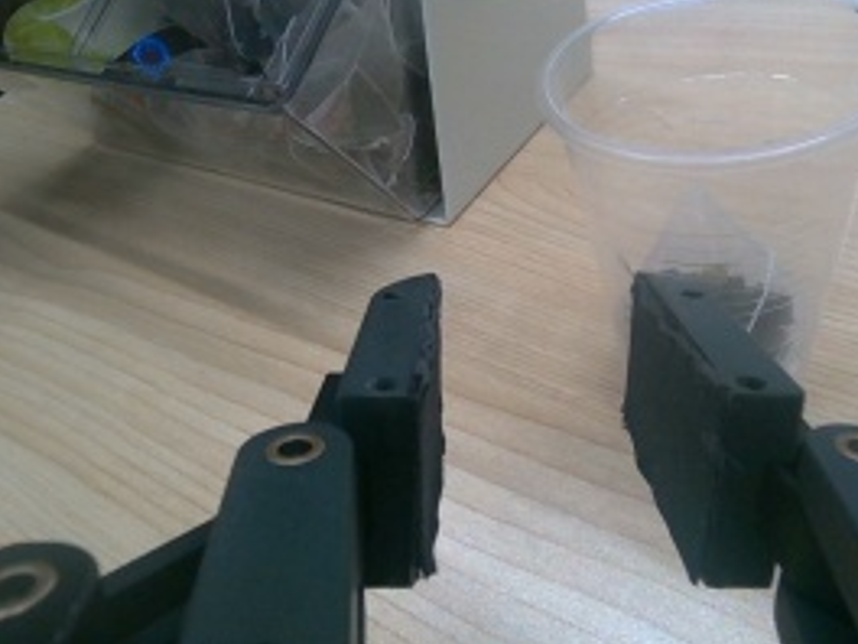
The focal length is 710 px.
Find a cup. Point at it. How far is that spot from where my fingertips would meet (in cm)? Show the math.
Where the fingertips would meet: at (532, 333), depth ≈ 11.2 cm
Cup: at (719, 95), depth ≈ 17.6 cm
Forward = object depth - fingertip depth = 17.6 - 11.2 = 6.4 cm
Right of the fingertips ≈ 5.2 cm
Down from the fingertips ≈ -5.6 cm
Total distance = √(forward² + right² + down²) = √(6.4² + 5.2² + (-5.6)²) = 10.0 cm
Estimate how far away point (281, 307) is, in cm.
26.0
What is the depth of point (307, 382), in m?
0.229
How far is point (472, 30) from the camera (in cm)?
25.5
